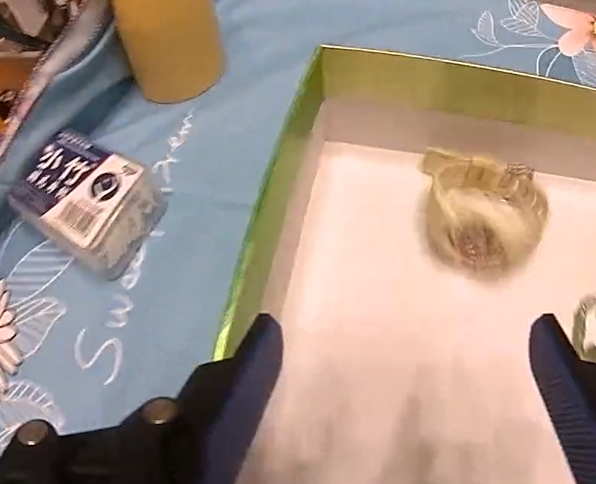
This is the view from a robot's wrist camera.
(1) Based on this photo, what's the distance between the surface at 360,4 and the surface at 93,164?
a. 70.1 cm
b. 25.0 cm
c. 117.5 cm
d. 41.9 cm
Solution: b.
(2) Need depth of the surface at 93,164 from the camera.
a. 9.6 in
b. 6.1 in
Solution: a.
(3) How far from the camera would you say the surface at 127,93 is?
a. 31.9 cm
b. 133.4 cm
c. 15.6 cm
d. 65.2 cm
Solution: a.
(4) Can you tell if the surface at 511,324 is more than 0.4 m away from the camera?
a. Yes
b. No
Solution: b.
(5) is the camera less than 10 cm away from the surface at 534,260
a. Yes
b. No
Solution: b.
